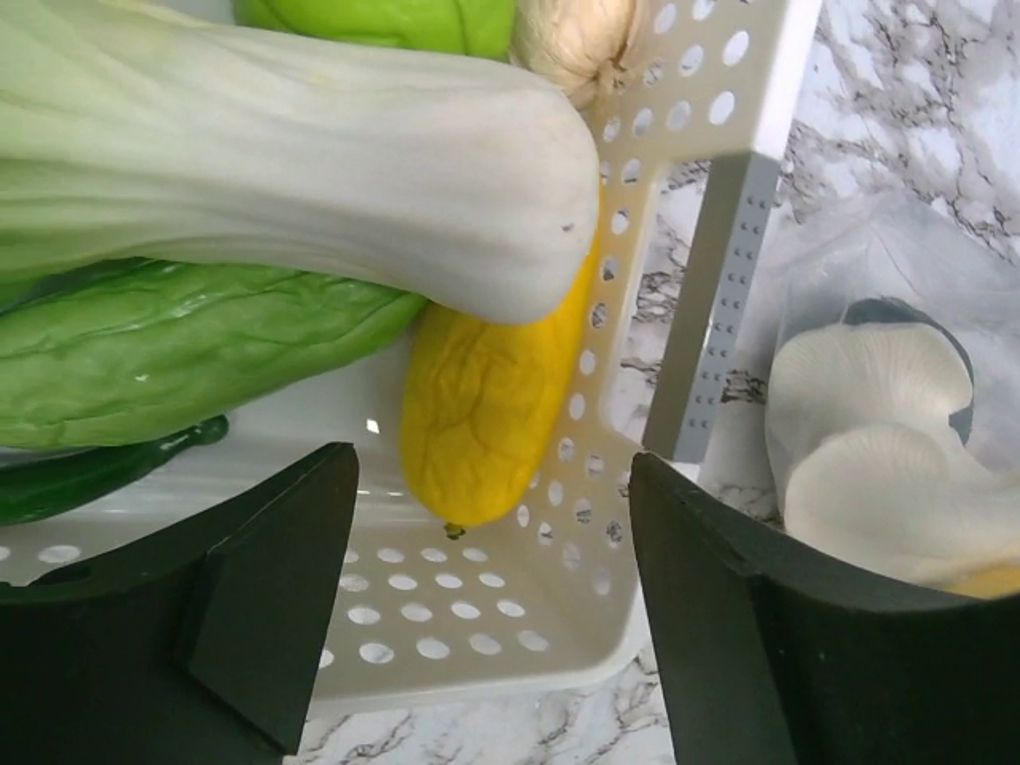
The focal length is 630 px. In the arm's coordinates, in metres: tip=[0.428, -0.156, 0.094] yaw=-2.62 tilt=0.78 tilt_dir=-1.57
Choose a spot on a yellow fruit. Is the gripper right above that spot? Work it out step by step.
Yellow fruit: pixel (486, 386)
Going straight down, the gripper lands at: (431, 425)
Gap right in the picture ~ 0.014 m
Gap up in the picture ~ 0.013 m
Picture right, in the arm's axes = (cos(yaw), sin(yaw)) = (cos(-2.62), sin(-2.62)) = (-0.867, -0.498)
Picture up, in the arm's axes = (-sin(yaw), cos(yaw)) = (0.498, -0.867)
Move = gap right * picture right + gap up * picture up = 0.014 * (-0.867, -0.498) + 0.013 * (0.498, -0.867) = (-0.006, -0.018) m
Goal = tip + move = (0.428, -0.156) + (-0.006, -0.018) = (0.422, -0.174) m
Distance to move = sqrt((-0.006)**2 + (-0.018)**2) = 0.019 m
Lined up (within 0.02 m)? 0.019 < 0.02, so yes
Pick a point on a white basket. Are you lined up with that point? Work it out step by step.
White basket: pixel (526, 604)
Going straight down, the gripper lands at: (431, 425)
Gap right in the picture ~ 0.021 m
Gap up in the picture ~ -0.054 m
Picture right, in the arm's axes = (cos(yaw), sin(yaw)) = (cos(-2.62), sin(-2.62)) = (-0.867, -0.498)
Picture up, in the arm's axes = (-sin(yaw), cos(yaw)) = (0.498, -0.867)
Move = gap right * picture right + gap up * picture up = 0.021 * (-0.867, -0.498) + (-0.054) * (0.498, -0.867) = (-0.045, 0.036) m
Goal = tip + move = (0.428, -0.156) + (-0.045, 0.036) = (0.383, -0.120) m
Distance to move = sqrt((-0.045)**2 + 0.036**2) = 0.058 m
Lined up (within 0.02 m)? 0.058 >= 0.02, so no
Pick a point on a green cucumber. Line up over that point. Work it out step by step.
Green cucumber: pixel (51, 486)
Going straight down, the gripper lands at: (431, 425)
Gap right in the picture ~ -0.099 m
Gap up in the picture ~ -0.009 m
Picture right, in the arm's axes = (cos(yaw), sin(yaw)) = (cos(-2.62), sin(-2.62)) = (-0.867, -0.498)
Picture up, in the arm's axes = (-sin(yaw), cos(yaw)) = (0.498, -0.867)
Move = gap right * picture right + gap up * picture up = -0.099 * (-0.867, -0.498) + (-0.009) * (0.498, -0.867) = (0.081, 0.057) m
Goal = tip + move = (0.428, -0.156) + (0.081, 0.057) = (0.509, -0.099) m
Distance to move = sqrt(0.081**2 + 0.057**2) = 0.099 m
Lined up before the move (within 0.02 m)? 0.099 >= 0.02, so no
